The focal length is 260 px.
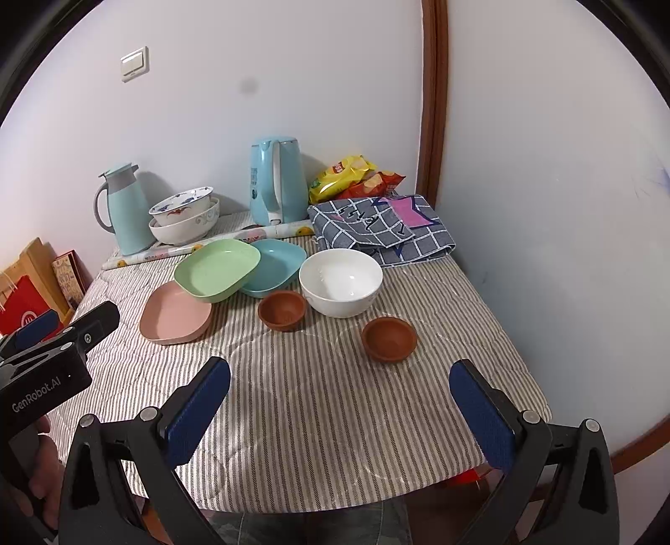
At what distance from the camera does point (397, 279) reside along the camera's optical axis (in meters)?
0.456

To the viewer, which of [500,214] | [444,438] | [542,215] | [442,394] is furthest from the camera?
[500,214]

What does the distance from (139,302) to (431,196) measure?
83.0cm

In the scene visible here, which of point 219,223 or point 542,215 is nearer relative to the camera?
point 542,215

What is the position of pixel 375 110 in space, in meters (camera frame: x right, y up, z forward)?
(0.098, 0.483, 0.589)

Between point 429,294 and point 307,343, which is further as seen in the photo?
point 429,294

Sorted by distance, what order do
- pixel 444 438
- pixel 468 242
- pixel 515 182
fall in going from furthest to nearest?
pixel 468 242, pixel 515 182, pixel 444 438

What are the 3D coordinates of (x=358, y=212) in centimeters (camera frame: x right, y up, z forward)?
(3.8, 15.4, 53.0)

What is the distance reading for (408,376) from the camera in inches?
12.39

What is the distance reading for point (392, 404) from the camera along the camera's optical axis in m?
0.286

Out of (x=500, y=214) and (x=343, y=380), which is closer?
(x=343, y=380)

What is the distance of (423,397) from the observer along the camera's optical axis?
0.291m

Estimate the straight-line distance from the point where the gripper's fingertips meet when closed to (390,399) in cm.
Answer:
20.1

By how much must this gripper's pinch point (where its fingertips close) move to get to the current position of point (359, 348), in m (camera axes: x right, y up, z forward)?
(0.025, -0.050, 0.220)

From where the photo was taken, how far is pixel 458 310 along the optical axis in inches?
15.73

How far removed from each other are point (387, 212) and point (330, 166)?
0.866 feet

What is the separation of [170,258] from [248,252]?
0.257m

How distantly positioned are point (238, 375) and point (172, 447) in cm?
27.6

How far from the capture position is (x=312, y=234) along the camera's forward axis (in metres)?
0.570

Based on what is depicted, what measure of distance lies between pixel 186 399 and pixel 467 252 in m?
0.689

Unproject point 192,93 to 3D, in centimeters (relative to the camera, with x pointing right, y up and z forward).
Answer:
(-38.2, 49.7, 44.6)

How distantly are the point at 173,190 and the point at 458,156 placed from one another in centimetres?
79.6

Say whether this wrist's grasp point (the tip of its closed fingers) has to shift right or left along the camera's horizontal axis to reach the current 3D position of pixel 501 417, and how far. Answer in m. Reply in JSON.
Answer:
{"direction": "right", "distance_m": 0.052}

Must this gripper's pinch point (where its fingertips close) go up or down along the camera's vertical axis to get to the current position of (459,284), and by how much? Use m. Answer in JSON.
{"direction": "up", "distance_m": 0.040}

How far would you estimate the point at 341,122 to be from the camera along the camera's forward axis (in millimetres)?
598

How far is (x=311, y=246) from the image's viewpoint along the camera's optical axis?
1.757 feet

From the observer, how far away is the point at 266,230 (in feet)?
1.769
